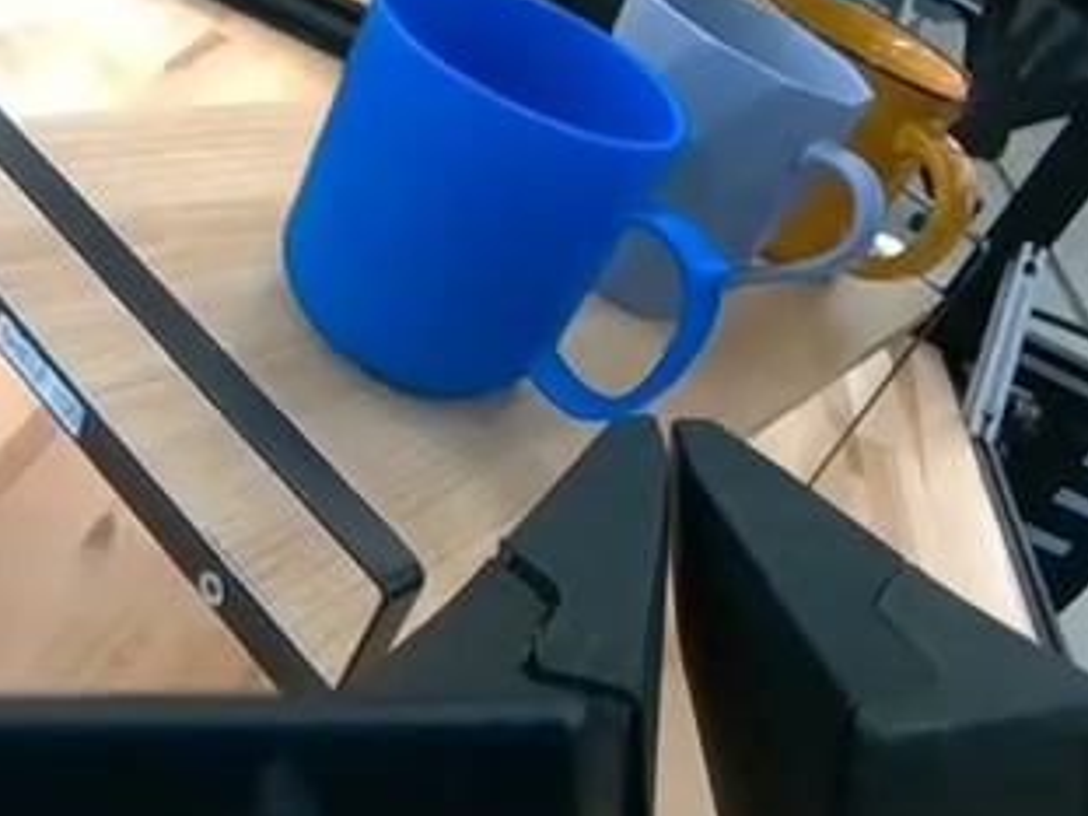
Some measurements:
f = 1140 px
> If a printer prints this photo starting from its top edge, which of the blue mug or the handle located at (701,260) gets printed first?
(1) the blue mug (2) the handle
(1)
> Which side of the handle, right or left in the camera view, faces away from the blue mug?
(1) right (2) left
(1)
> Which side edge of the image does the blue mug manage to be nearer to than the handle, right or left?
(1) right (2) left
(2)
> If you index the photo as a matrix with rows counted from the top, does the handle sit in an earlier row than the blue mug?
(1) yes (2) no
(2)
